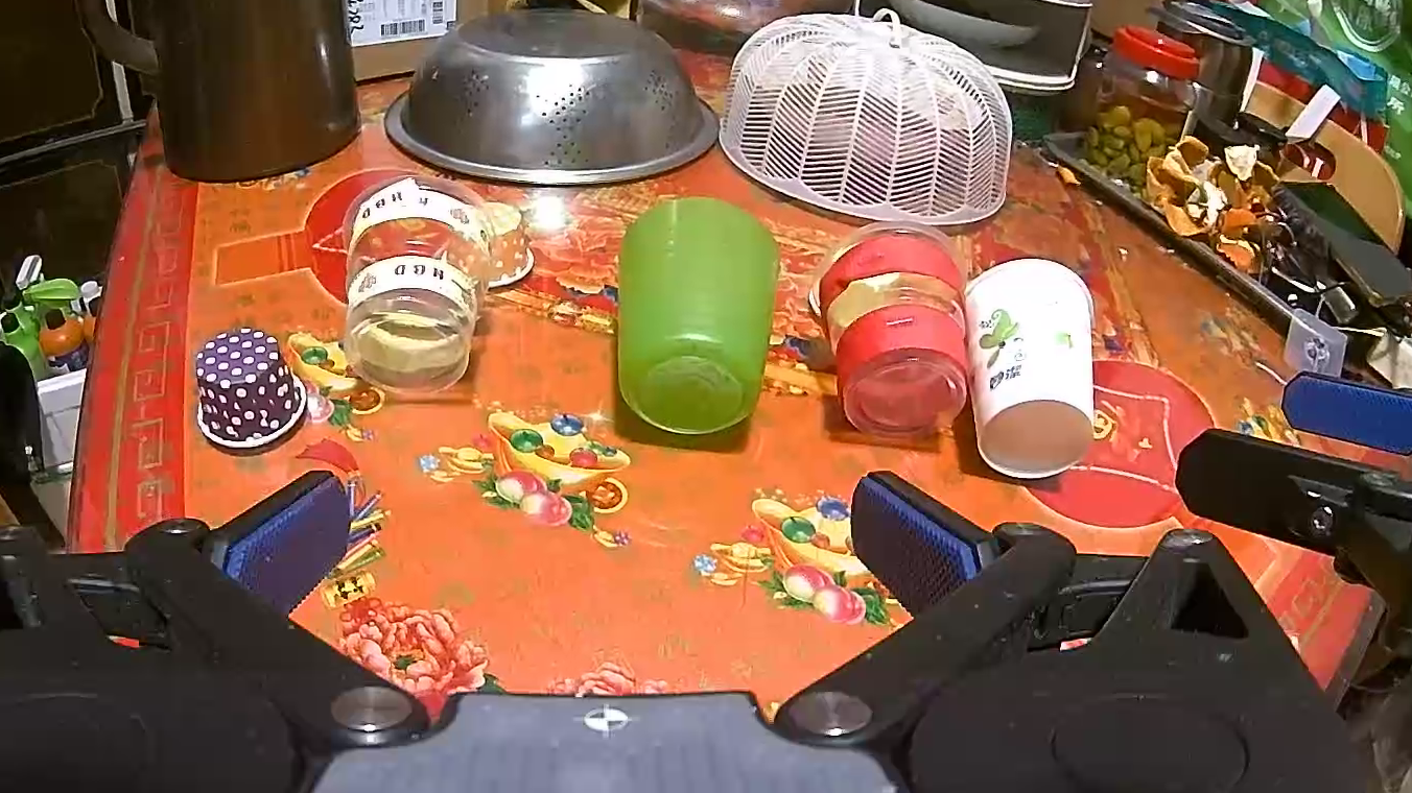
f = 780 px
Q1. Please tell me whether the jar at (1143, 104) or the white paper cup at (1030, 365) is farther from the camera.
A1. the jar

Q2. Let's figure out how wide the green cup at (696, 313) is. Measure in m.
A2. 0.06 m

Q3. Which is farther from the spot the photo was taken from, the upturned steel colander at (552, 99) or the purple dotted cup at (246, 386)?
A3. the upturned steel colander

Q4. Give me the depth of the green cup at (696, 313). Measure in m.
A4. 0.29 m

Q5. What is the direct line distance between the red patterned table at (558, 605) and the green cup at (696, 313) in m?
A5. 0.12 m

